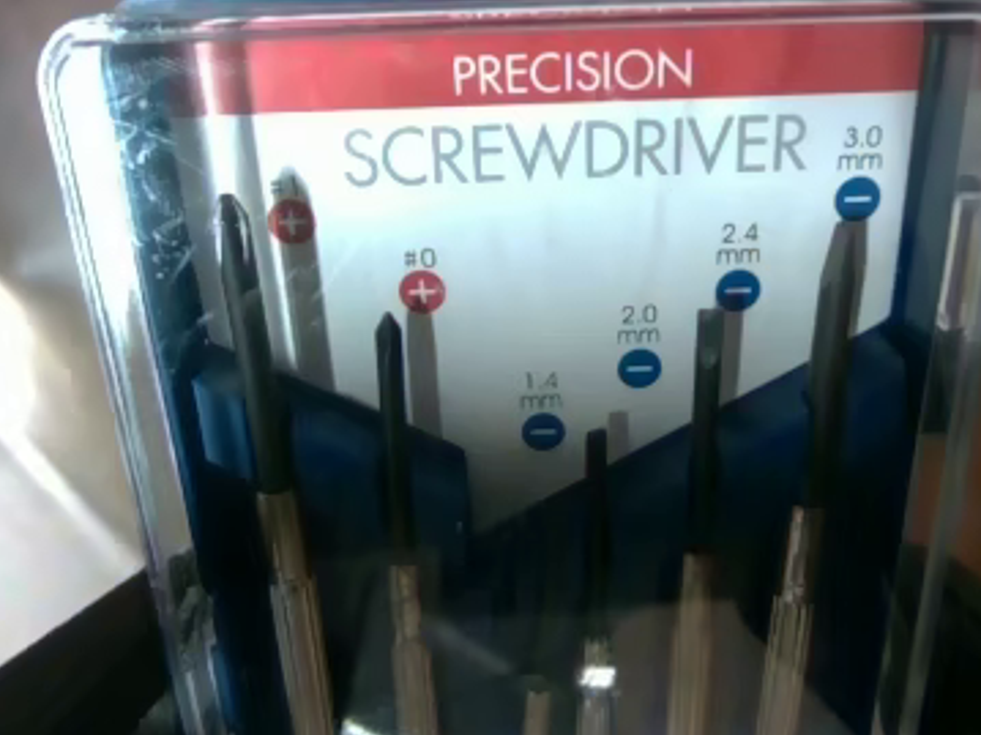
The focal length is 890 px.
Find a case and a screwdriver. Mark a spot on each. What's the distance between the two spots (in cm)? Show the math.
Case: pixel (536, 247), depth ≈ 7.0 cm
Screwdriver: pixel (263, 400), depth ≈ 7.2 cm
Gap across the image ≈ 2.5 cm
Depth gap = 7.2 - 7.0 = 0.2 cm
Straight-line distance = √(gap across the image² + depth gap²) = √(2.5² + 0.2²) = 2.5 cm
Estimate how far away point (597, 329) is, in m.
0.071
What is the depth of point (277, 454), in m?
0.073
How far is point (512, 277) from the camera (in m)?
0.070
